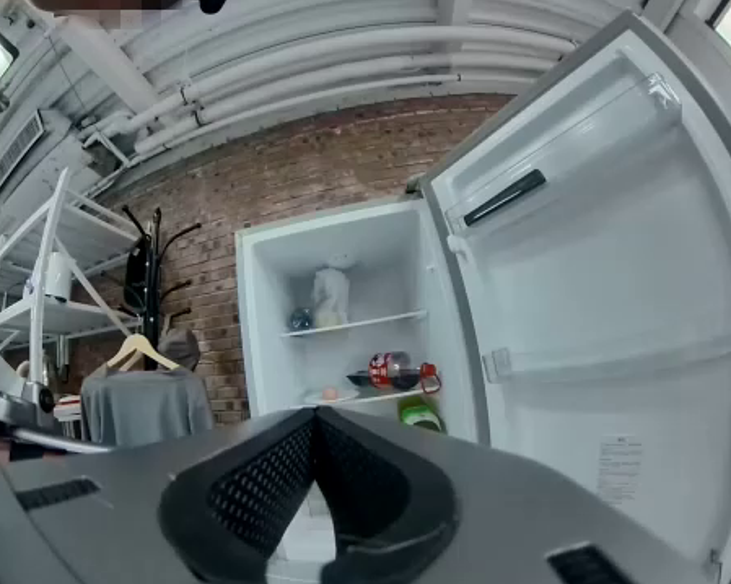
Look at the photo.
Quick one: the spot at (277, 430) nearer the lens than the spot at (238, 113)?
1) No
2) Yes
2
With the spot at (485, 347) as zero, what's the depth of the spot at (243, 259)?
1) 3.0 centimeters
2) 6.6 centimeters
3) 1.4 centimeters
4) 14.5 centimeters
4
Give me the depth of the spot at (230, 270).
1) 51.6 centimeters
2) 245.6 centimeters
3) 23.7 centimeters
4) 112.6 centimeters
4
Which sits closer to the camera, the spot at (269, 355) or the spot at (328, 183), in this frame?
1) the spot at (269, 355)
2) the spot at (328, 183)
1
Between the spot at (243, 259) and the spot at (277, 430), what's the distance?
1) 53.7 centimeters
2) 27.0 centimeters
1
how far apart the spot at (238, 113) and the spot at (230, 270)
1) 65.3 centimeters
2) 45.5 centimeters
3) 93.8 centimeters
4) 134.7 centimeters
3
